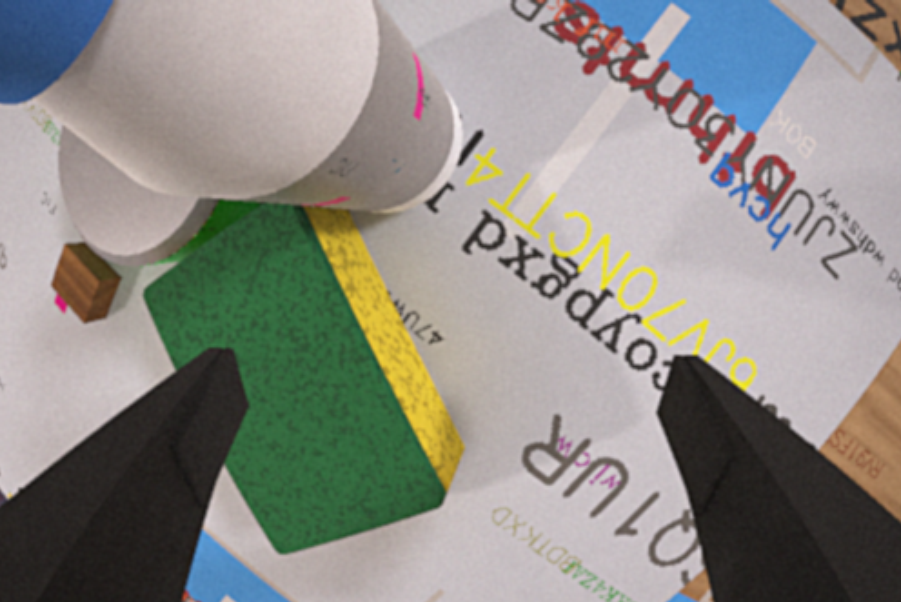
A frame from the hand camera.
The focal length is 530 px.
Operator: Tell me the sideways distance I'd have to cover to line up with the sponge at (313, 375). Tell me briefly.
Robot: That's 37 mm left.
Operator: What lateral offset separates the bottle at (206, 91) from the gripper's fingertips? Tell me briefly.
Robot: Best guess: 28 mm left.
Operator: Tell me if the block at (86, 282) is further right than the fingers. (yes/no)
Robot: no
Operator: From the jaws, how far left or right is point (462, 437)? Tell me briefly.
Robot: Roughly 3 mm right.
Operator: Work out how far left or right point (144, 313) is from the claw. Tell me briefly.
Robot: Just about 126 mm left.
